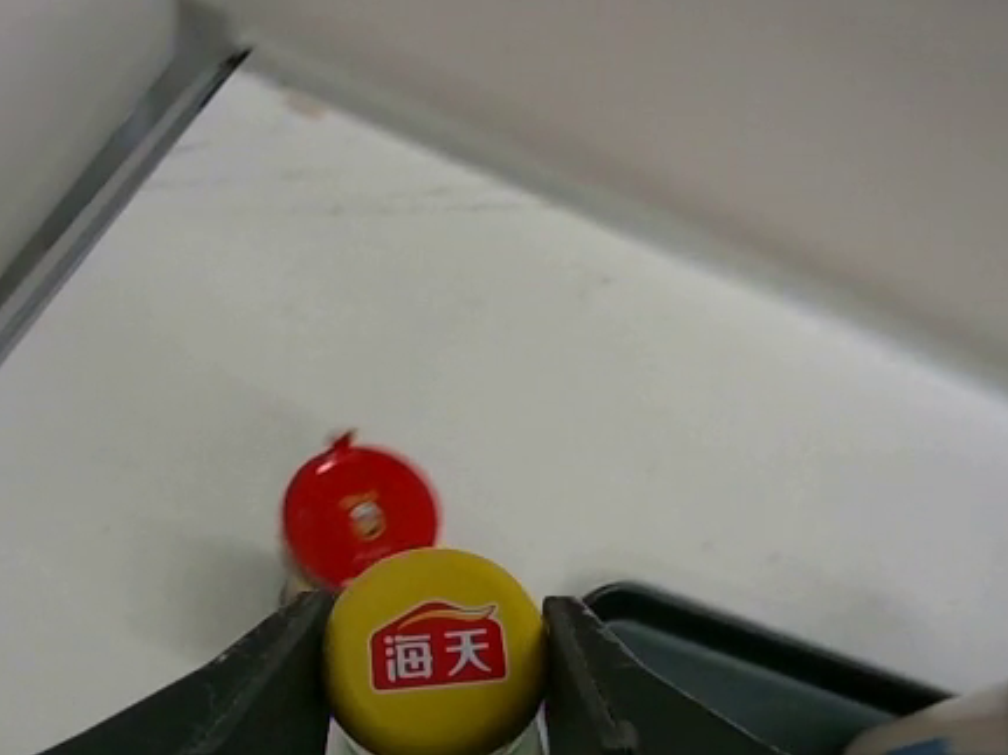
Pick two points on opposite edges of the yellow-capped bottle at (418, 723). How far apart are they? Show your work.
Real size ≈ 2.7 cm
Edge pixels: (337, 723), (536, 723)
Apparent size = 536 - 337 = 199 px
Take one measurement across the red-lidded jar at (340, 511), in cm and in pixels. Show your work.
Real size ≈ 6.4 cm
Edge pixels: (283, 538), (421, 474)
Apparent size = sqrt((421 - 283)^2 + (538 - 474)^2) = 152 px
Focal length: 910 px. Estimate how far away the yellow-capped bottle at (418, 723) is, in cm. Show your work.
Distance = focal length * real size / apparent size = 910 * 2.7 / 199 = 12.3 cm
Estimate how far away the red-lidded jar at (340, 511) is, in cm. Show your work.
Distance = focal length * real size / apparent size = 910 * 6.4 / 152 = 38.3 cm
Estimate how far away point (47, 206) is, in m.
0.596
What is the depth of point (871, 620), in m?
0.556
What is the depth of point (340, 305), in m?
0.578
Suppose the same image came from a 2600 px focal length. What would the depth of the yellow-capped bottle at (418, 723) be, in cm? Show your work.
Distance = focal length * real size / apparent size = 2600 * 2.7 / 199 = 35.3 cm
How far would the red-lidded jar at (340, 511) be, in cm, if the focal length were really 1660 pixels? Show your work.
Distance = focal length * real size / apparent size = 1660 * 6.4 / 152 = 69.9 cm
